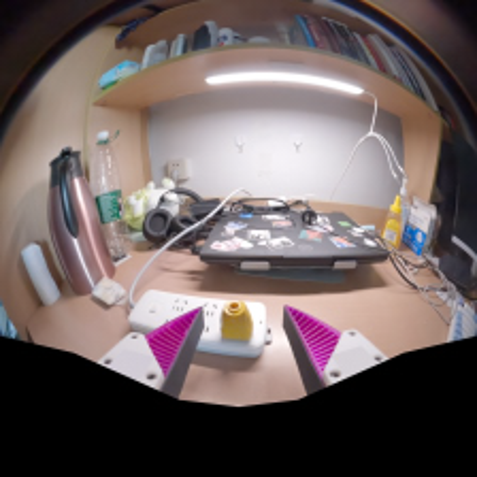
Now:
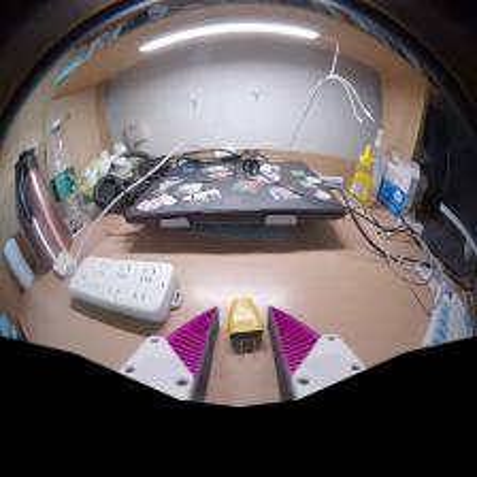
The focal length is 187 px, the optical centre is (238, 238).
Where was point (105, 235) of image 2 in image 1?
[160, 269]
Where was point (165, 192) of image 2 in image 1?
[235, 235]
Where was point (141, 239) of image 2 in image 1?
[206, 278]
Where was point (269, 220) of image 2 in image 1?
[336, 265]
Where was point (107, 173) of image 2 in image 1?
[156, 206]
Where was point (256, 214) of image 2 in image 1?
[327, 260]
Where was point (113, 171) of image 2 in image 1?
[163, 205]
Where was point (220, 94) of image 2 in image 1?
[265, 143]
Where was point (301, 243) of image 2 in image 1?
[355, 284]
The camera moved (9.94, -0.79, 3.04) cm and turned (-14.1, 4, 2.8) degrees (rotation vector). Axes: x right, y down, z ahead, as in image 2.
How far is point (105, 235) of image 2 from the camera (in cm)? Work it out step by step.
In image 1: (160, 269)
Lens distortion: too large to triangulate
Estimated depth ≈ 32.2 cm
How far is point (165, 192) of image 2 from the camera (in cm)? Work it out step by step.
In image 1: (235, 235)
Lens distortion: too large to triangulate
Estimated depth ≈ 31.0 cm
